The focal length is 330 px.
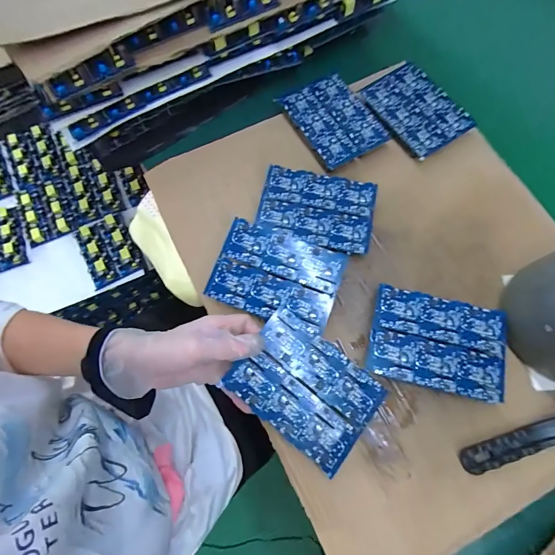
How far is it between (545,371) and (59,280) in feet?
2.420

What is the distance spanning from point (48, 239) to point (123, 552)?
58.5 cm

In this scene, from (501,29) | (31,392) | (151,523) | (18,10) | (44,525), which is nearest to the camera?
(44,525)

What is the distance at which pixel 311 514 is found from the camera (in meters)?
0.318

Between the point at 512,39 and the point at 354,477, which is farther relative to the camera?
the point at 512,39

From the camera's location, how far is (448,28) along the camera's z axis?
0.564m

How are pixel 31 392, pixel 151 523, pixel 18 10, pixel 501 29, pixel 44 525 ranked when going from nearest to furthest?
pixel 44 525
pixel 151 523
pixel 31 392
pixel 18 10
pixel 501 29

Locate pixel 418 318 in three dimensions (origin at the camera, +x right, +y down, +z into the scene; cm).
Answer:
(15.0, 4.4, 35.5)

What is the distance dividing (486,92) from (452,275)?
0.544 meters

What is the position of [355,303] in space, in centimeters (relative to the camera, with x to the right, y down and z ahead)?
(8.8, 2.9, 37.9)

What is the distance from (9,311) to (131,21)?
0.351 meters

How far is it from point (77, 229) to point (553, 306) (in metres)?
0.737

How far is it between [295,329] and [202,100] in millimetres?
352

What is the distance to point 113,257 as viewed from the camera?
2.080 ft

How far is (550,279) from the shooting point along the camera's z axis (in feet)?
0.985

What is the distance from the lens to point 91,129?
40.9 cm

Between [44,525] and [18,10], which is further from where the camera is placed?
[18,10]

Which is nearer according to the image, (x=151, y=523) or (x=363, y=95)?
(x=151, y=523)

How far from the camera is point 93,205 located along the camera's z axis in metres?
0.670

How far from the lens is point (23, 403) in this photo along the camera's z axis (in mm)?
314

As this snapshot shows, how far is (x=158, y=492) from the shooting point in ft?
1.118

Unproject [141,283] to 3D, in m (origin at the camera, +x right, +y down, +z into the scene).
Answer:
(-0.289, 0.013, 0.708)

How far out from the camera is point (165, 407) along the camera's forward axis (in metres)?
0.495
